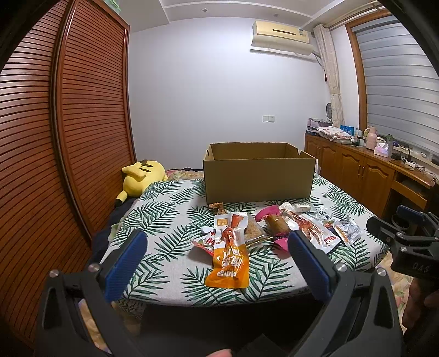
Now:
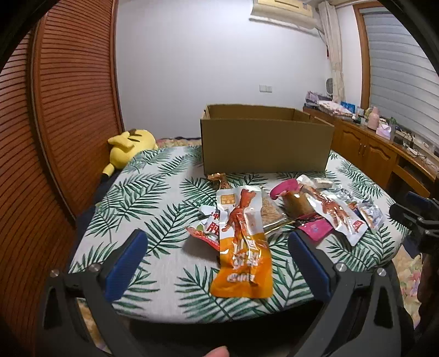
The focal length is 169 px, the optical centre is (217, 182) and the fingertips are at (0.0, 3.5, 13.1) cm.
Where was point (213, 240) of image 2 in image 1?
[209, 249]
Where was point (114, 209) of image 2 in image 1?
[135, 228]
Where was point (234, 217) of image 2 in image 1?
[225, 234]
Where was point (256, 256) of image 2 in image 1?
[239, 260]
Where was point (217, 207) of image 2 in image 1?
[214, 228]
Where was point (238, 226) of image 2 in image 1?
[228, 240]
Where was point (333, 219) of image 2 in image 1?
[306, 235]
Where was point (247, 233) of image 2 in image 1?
[234, 245]
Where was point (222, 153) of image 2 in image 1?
[220, 187]
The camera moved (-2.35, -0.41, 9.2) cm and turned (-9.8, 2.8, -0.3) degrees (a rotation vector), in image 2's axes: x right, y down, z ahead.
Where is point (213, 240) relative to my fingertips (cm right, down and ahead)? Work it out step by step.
Same point in image 1: (209, 249)
Lens distortion: too large to triangulate
Estimated depth ≈ 20.2 cm
Right of the camera ≈ -0.6 cm
Down from the camera ≈ 7.2 cm
Offset = (right, down, depth) − fingertips = (-0.6, 7.2, 20.2) − (0.0, 3.5, 13.1) = (-0.6, 3.7, 7.1) cm
If I closed now, would that point be between the fingertips? no
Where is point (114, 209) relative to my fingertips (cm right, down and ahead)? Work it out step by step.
Same point in image 1: (135, 228)
Lens distortion: too large to triangulate
Estimated depth ≈ 27.0 cm
Right of the camera ≈ -19.3 cm
Down from the camera ≈ 5.1 cm
Offset = (right, down, depth) − fingertips = (-19.3, 5.1, 27.0) − (0.0, 3.5, 13.1) = (-19.3, 1.6, 13.9) cm
If I closed now, would that point be between the fingertips? no
